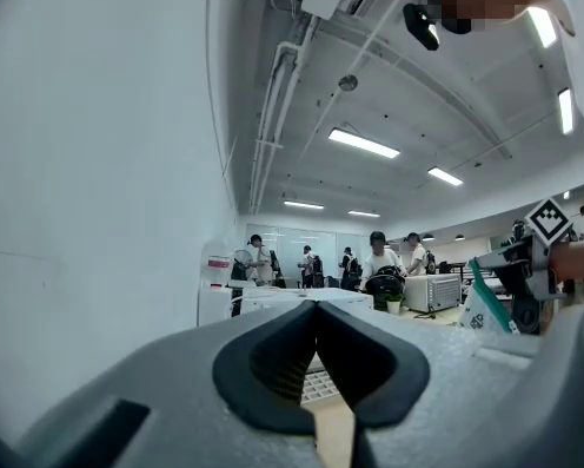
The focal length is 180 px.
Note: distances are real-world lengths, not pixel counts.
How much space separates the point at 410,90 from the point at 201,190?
3204mm

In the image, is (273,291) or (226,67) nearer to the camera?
(273,291)

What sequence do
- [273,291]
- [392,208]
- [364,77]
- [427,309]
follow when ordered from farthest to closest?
[392,208], [364,77], [427,309], [273,291]

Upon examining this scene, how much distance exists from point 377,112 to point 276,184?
3824 mm

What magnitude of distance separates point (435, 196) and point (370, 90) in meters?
4.18

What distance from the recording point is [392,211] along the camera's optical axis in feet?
18.20

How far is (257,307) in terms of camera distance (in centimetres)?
50.3

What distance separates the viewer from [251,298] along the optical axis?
0.52m

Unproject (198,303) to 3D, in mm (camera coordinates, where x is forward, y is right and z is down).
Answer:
(1565, -878, 657)

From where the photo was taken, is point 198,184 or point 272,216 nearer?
point 198,184

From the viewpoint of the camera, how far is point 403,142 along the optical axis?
309.0 cm

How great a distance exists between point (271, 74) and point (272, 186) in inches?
176.45

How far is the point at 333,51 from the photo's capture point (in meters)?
1.56

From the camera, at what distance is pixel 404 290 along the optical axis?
4.350ft

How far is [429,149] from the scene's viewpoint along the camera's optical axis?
309.1 centimetres

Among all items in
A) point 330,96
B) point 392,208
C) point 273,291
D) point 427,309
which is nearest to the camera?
point 273,291

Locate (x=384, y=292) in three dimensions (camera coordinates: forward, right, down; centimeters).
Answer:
(135.3, 76.3, 51.5)

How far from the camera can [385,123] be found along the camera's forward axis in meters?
2.69

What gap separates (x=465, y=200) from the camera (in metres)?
3.58

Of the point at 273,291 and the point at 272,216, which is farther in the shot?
the point at 272,216

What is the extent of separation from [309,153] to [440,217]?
14.043 feet

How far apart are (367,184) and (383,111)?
3030 millimetres

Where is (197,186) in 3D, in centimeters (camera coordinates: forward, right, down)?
(123.3, -71.1, -33.5)
